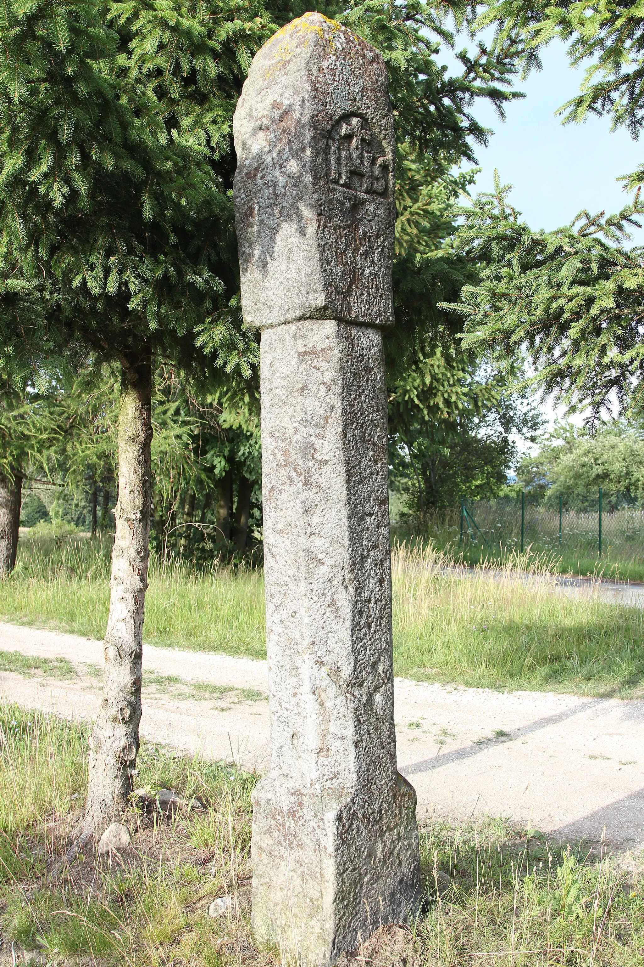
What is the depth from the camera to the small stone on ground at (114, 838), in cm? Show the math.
Opposite edges: (99, 839), (130, 839)
True size parallel to the image plane ≈ 13.9 cm
Size in the image = 130 − 99 = 31 px
Focal length ≈ 750 px
Depth = focal length × true size / size in the image = 750 × 13.9 / 31 = 336.3 cm
